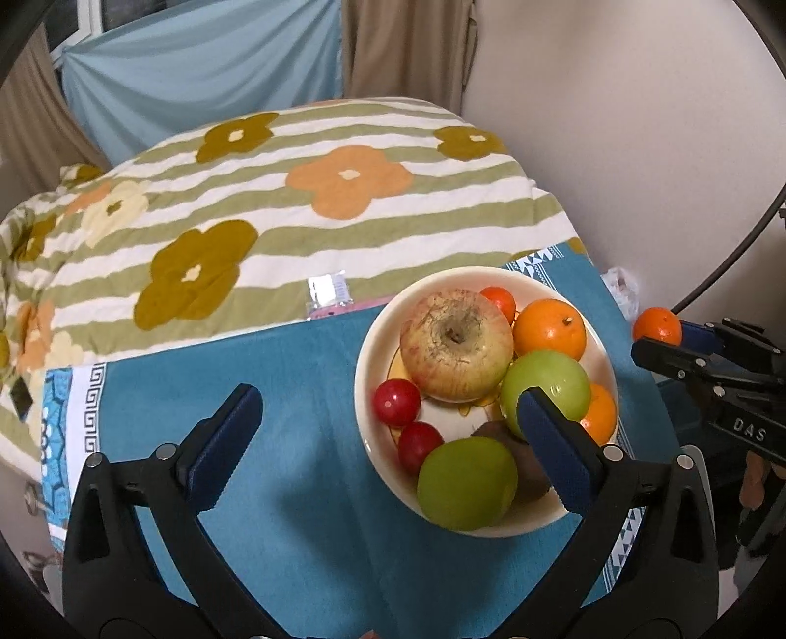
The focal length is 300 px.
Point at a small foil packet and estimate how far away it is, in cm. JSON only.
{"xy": [328, 288], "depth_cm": 48.2}
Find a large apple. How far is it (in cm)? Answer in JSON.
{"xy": [455, 342], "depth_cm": 16.6}
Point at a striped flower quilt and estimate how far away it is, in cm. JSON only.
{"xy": [305, 207], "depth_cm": 58.9}
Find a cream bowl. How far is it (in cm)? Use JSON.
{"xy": [374, 344], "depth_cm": 19.5}
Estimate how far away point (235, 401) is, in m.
0.090
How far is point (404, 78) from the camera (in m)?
1.058
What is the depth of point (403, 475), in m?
0.155
